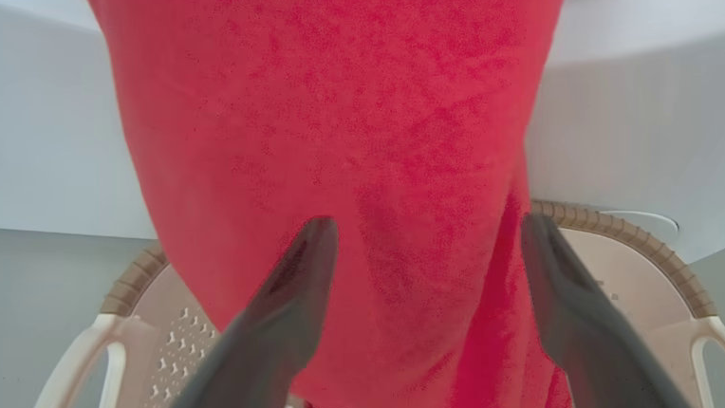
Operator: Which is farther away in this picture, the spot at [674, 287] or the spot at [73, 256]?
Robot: spot at [73, 256]
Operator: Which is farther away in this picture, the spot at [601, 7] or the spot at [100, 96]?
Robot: spot at [100, 96]
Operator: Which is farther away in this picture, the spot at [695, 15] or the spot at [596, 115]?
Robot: spot at [596, 115]
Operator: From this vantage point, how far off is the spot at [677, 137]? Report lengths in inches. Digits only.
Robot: 7
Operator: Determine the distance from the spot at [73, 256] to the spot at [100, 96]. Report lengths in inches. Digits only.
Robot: 9
